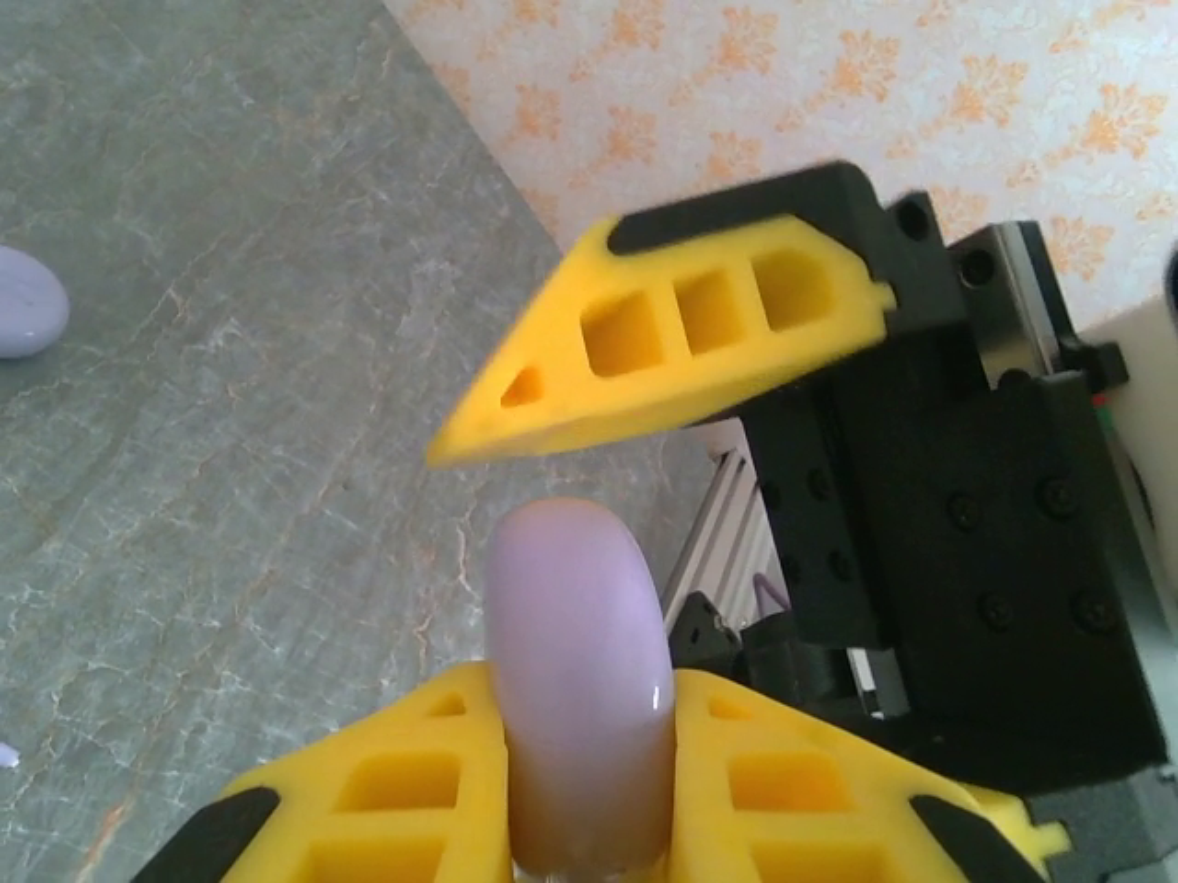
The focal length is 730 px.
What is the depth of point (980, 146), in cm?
55.8
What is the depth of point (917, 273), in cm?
10.2
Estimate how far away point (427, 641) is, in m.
0.401
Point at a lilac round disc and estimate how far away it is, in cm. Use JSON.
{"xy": [34, 304], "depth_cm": 30.1}
